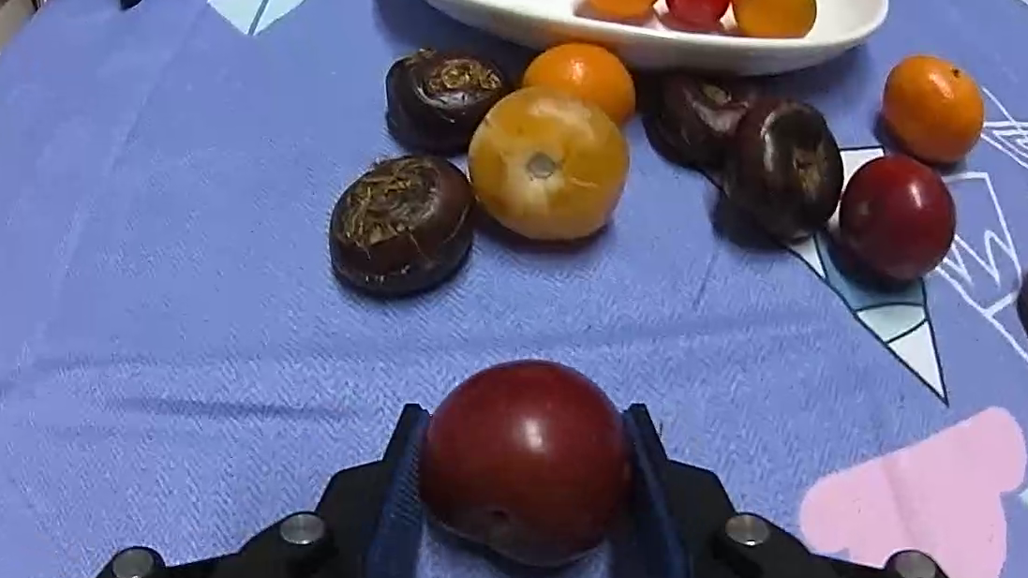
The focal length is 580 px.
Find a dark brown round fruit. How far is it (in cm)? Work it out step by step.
Position in the image: (402, 223)
Endpoints: (330, 222), (471, 229)
Size in pixels = sqrt((471 - 330)**2 + (229 - 222)**2) = 141 px
Actual size ~ 3.7 cm
Depth = focal length * actual size / size in pixels = 580 * 3.7 / 141 = 15.2 cm
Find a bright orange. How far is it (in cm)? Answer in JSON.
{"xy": [933, 104], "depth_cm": 16.9}
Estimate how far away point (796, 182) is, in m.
0.148
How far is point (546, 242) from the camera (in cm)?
16.3
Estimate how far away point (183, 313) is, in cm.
14.7
